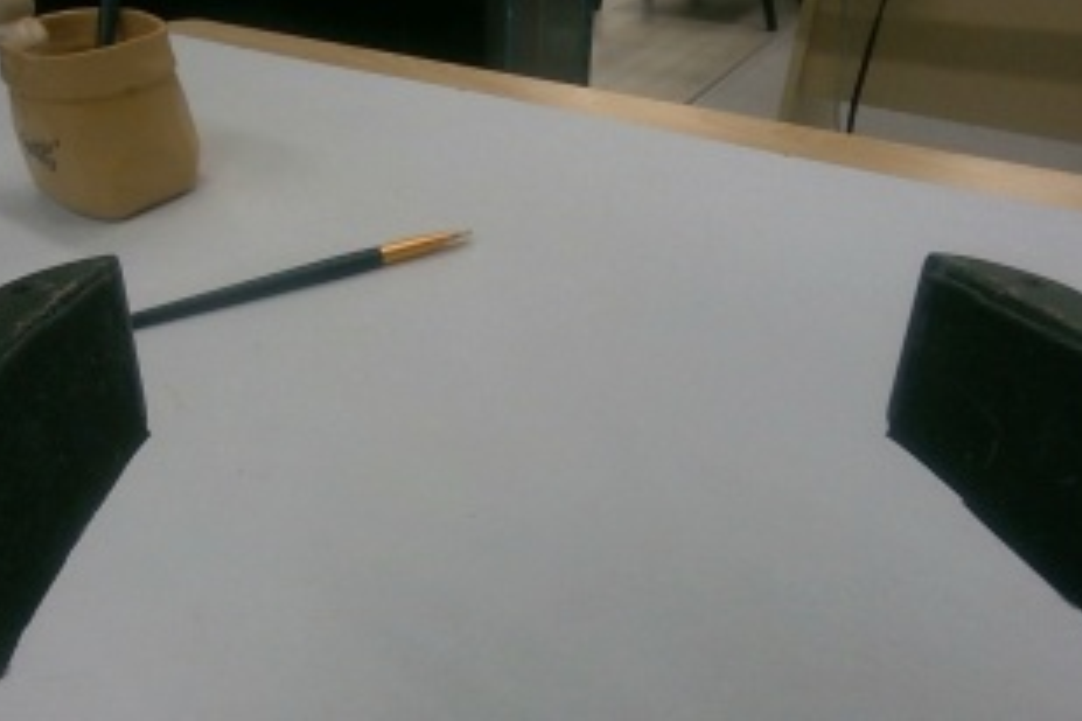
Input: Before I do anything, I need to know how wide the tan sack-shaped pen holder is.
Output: Roughly 2.8in.
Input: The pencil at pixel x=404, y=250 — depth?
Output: Roughly 12.2in.
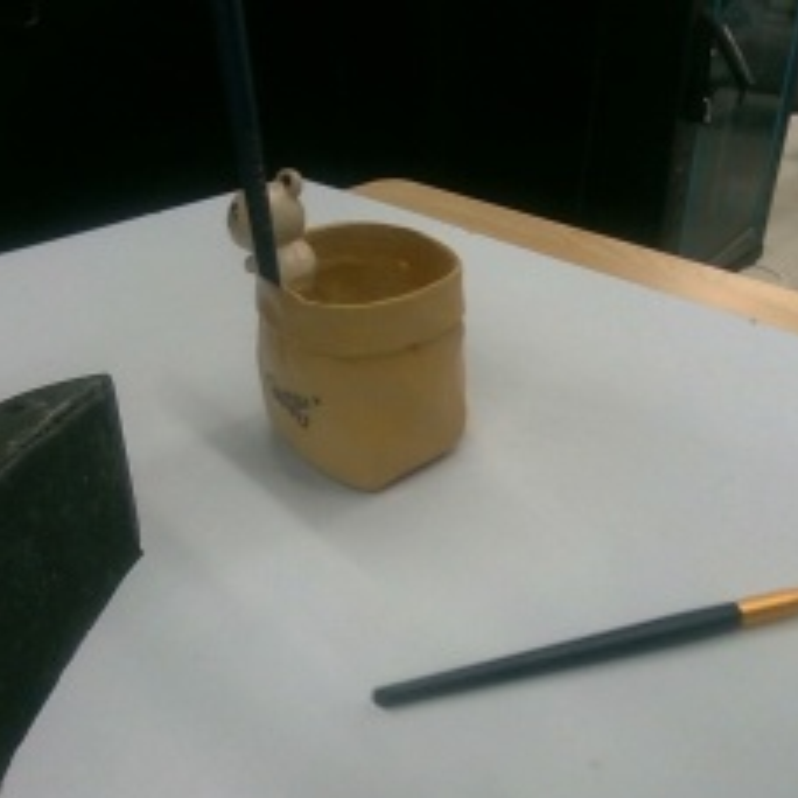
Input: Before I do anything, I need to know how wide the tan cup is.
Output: Roughly 2.9in.
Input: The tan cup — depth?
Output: Roughly 9.7in.
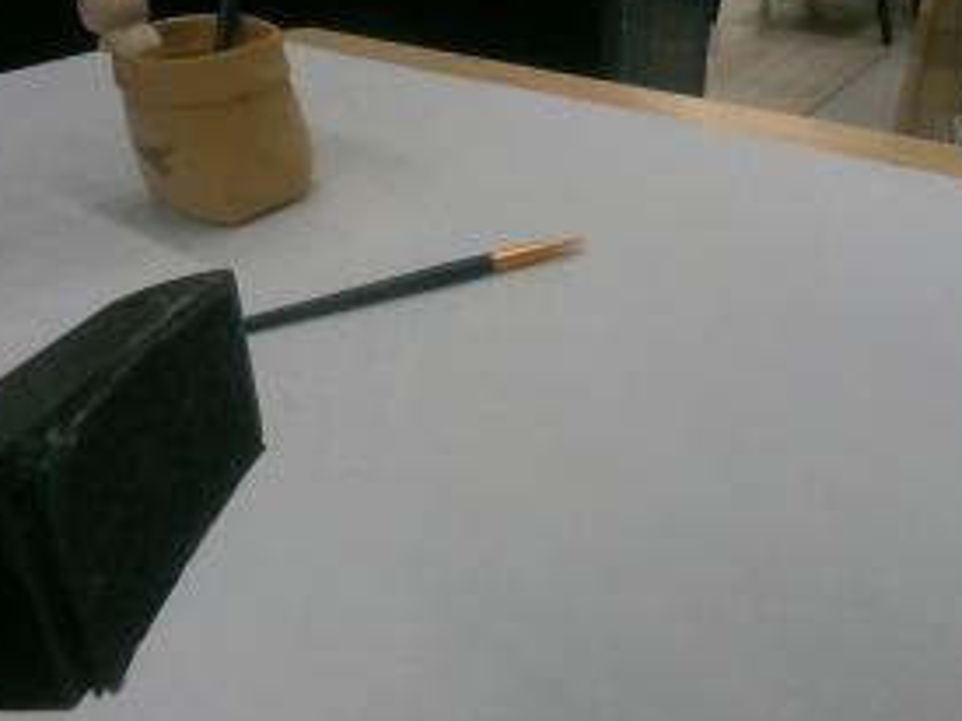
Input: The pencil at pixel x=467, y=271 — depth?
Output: Roughly 12.1in.
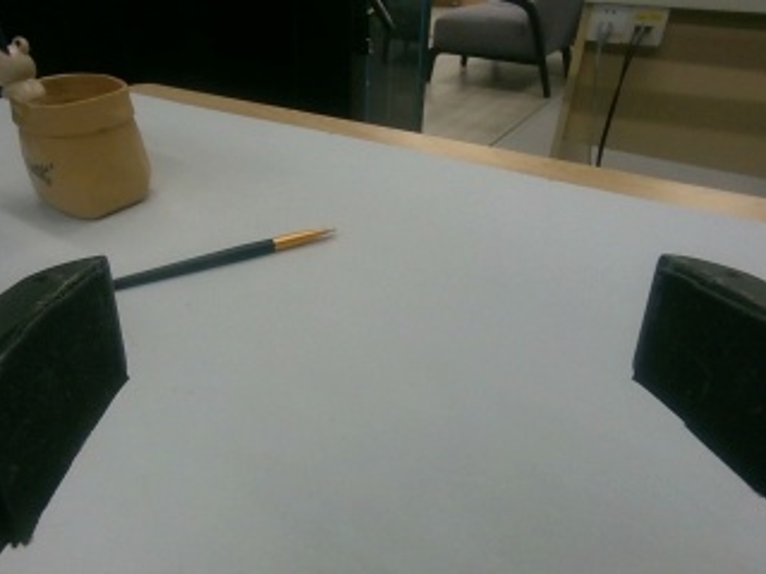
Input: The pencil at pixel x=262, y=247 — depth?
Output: Roughly 12.0in.
